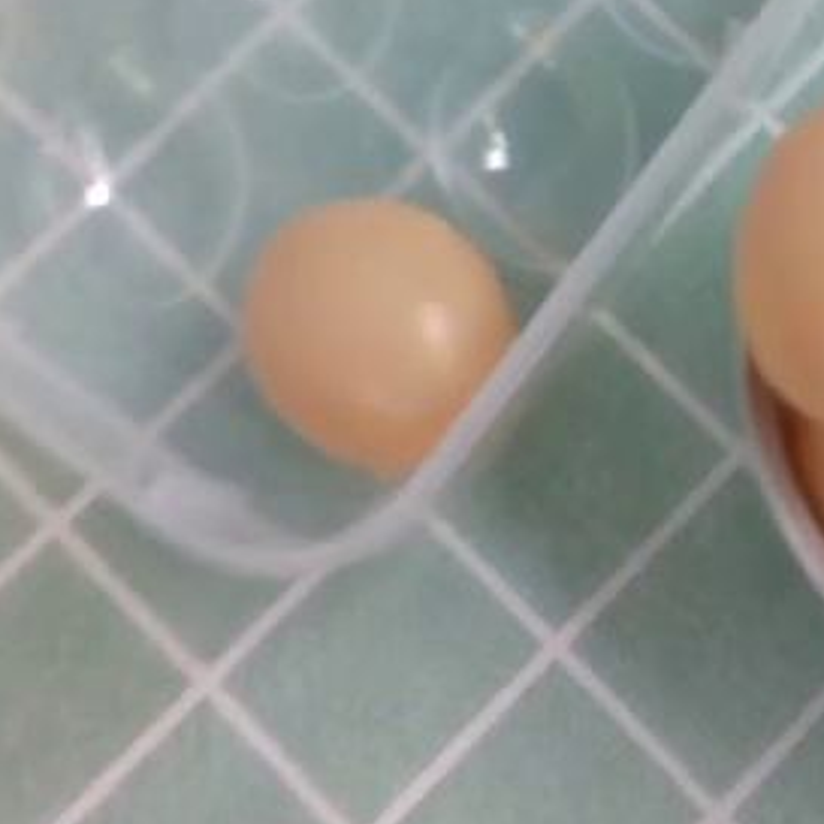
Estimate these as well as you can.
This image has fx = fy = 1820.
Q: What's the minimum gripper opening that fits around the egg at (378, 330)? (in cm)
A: The egg at (378, 330) is roughly 4.2 centimetres across.
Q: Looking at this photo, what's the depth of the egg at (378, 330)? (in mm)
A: The range from the camera to the egg at (378, 330) is 282 millimetres.
